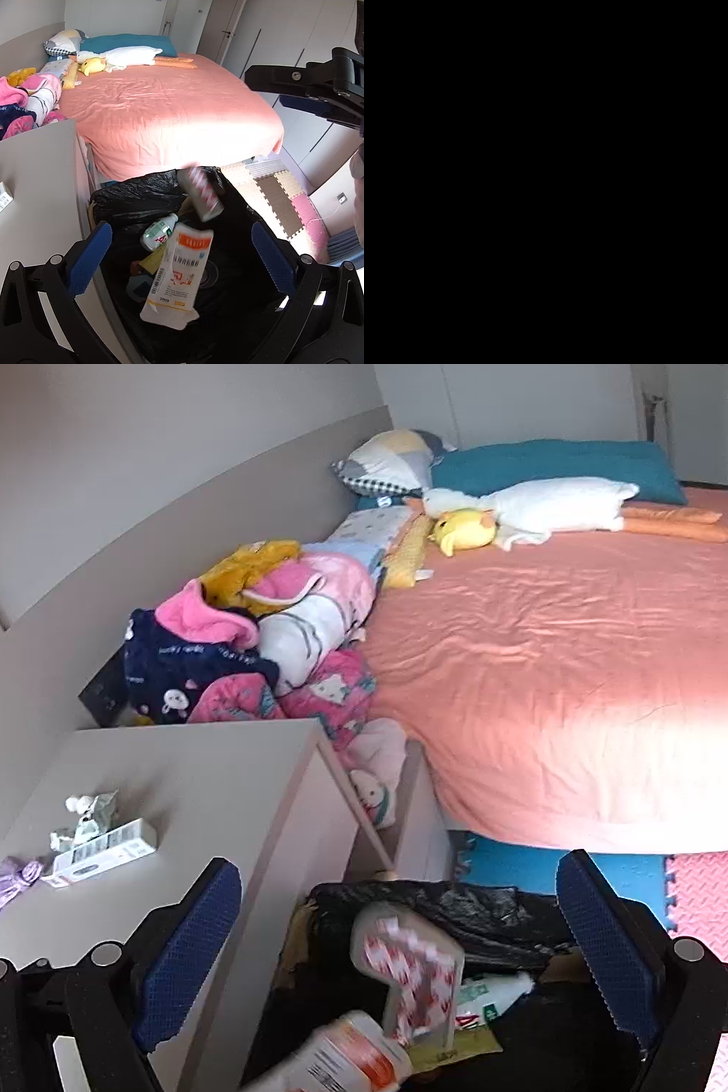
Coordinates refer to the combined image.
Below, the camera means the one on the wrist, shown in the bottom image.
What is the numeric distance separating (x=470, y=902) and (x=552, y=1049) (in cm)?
23.6

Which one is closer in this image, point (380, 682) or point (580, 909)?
point (580, 909)

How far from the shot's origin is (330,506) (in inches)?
61.98

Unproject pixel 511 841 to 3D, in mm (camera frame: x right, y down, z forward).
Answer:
(343, 264, 974)

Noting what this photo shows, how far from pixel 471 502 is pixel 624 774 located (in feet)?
3.533

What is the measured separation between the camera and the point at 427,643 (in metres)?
0.995

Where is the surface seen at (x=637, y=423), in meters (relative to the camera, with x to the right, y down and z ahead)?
(1.622, -1.908, 1.862)

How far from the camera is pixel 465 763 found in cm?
84.7

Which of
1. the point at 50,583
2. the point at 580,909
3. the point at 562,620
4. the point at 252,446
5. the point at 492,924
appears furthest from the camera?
the point at 252,446

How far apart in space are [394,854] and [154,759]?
1.293 ft

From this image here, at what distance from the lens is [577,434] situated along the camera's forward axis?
2056 mm

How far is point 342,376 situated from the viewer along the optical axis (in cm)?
165.5

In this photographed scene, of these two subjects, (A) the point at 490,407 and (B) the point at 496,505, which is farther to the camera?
(A) the point at 490,407

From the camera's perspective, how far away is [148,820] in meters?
0.435

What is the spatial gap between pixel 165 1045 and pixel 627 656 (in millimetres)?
970

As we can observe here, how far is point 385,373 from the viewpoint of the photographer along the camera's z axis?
6.784 feet

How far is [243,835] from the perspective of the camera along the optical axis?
38.3cm

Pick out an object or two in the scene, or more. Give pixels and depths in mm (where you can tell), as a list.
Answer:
- pink bed [616, 660]: 800 mm
- purple wrapper [12, 881]
- white box [106, 855]: 384 mm
- yellow scrap [456, 1051]: 393 mm
- grey side table [225, 777]: 446 mm
